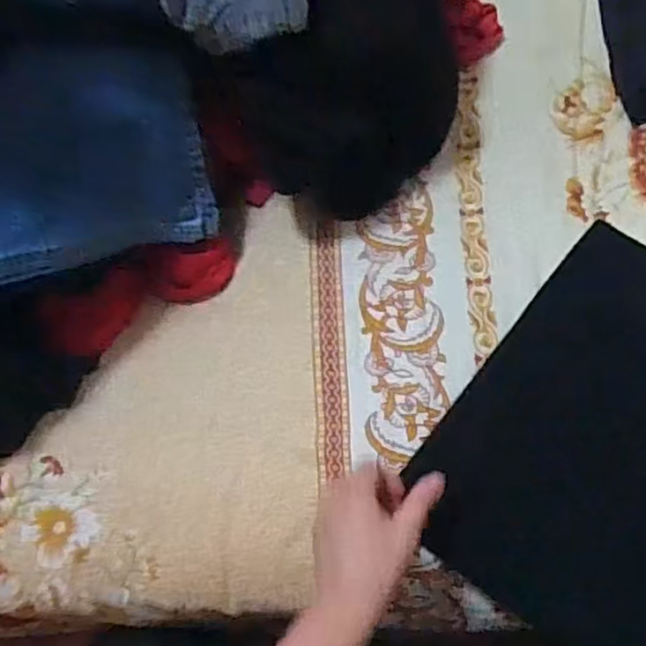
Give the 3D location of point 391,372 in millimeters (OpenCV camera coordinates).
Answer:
(66, 47, 595)

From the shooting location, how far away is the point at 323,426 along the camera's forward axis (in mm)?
590

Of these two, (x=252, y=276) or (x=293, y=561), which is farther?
(x=252, y=276)

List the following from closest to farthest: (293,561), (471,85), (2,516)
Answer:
(293,561)
(2,516)
(471,85)

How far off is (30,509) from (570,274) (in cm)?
51.1

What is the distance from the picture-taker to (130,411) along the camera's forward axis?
0.64 m

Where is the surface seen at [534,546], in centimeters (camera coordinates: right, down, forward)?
(19.6, 20.7, 56.2)

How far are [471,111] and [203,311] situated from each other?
1.092ft

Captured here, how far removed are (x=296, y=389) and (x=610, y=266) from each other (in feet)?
0.98

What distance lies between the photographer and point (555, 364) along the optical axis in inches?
22.82

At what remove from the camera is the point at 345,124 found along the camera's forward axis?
615 millimetres

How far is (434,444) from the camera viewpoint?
595mm

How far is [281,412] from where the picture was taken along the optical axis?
0.60 m

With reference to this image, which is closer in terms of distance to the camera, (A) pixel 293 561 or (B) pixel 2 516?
(A) pixel 293 561

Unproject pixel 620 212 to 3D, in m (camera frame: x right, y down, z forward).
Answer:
(0.294, -0.107, 0.625)

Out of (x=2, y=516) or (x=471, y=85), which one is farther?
(x=471, y=85)

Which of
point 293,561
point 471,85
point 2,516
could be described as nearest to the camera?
point 293,561

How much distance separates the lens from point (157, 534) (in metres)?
0.59

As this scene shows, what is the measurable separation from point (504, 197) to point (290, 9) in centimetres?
24.4

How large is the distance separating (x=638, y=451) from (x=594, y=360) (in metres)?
0.09

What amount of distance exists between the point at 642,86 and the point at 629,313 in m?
0.27

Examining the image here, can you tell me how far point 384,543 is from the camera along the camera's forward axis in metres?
0.44

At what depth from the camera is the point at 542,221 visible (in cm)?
63.8
